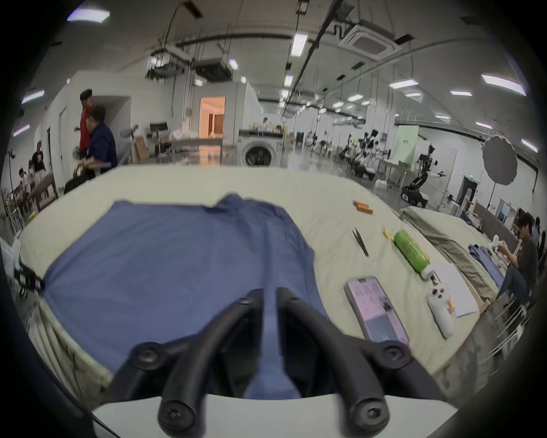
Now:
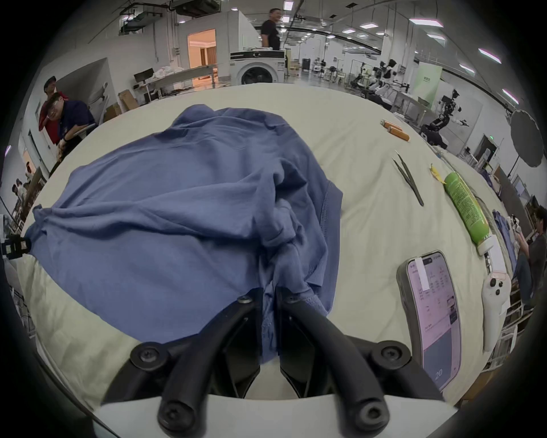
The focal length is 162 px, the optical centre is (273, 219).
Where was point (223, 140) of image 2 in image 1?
[251, 221]
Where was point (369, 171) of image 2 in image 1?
[333, 240]
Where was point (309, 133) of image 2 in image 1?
[299, 218]
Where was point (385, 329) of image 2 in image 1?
[339, 309]
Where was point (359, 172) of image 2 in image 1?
[326, 241]
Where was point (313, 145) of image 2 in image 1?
[301, 227]
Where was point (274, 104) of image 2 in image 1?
[277, 193]
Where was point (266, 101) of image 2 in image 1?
[271, 190]
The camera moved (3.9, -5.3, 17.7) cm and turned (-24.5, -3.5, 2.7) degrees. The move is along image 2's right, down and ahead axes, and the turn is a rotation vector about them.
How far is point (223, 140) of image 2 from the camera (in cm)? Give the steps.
Match in image 1: (251, 221)
Lens distortion: too large to triangulate
Depth ≈ 22.4 cm
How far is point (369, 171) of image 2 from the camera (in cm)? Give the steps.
Match in image 1: (333, 240)
Lens distortion: too large to triangulate
Depth ≈ 20.6 cm
